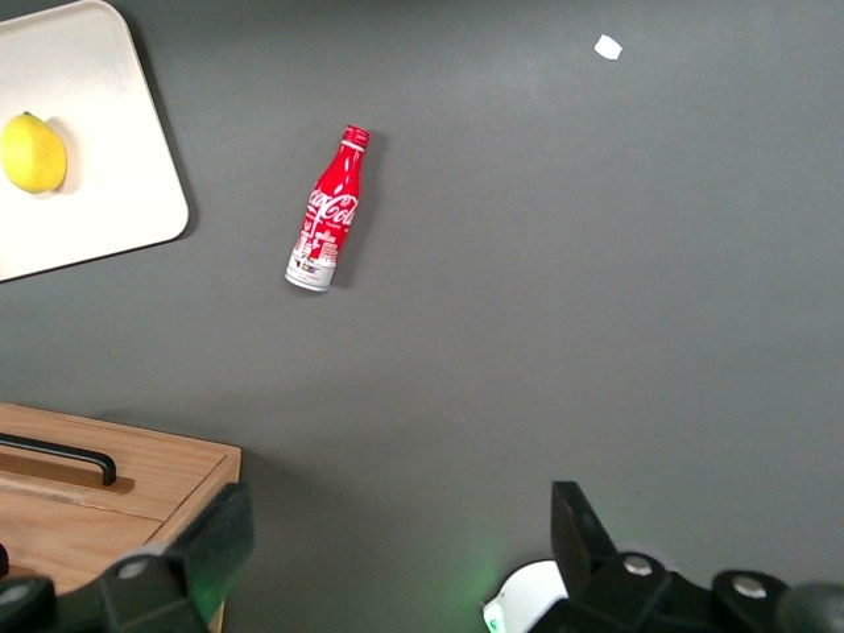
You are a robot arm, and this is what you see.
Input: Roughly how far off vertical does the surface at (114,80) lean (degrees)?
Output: ~89 degrees
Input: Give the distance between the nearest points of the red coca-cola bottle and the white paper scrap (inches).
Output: ~10.7 inches
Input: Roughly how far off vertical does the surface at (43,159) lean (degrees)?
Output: ~20 degrees
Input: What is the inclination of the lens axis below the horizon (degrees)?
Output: ~78 degrees
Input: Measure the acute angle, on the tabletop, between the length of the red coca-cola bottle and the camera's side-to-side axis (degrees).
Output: ~68 degrees
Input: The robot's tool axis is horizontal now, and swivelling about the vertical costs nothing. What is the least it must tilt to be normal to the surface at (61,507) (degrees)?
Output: ~6 degrees
